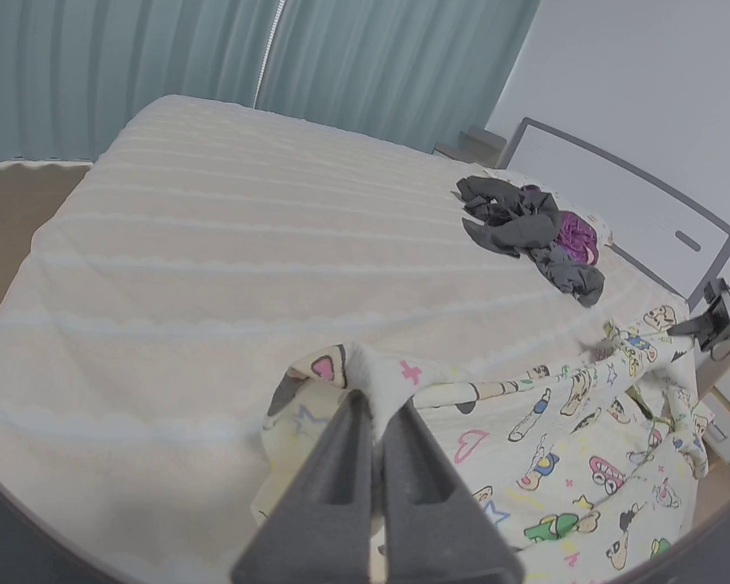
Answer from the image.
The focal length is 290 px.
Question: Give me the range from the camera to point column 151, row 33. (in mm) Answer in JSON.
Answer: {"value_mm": 699}

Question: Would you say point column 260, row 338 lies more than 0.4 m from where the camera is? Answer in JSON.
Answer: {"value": false}

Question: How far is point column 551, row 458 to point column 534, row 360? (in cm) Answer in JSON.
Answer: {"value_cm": 14.9}

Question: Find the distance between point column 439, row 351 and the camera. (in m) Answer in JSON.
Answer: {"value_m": 0.277}

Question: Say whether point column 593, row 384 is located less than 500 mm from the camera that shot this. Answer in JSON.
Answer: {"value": true}

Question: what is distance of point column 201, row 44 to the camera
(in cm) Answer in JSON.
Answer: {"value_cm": 81.9}

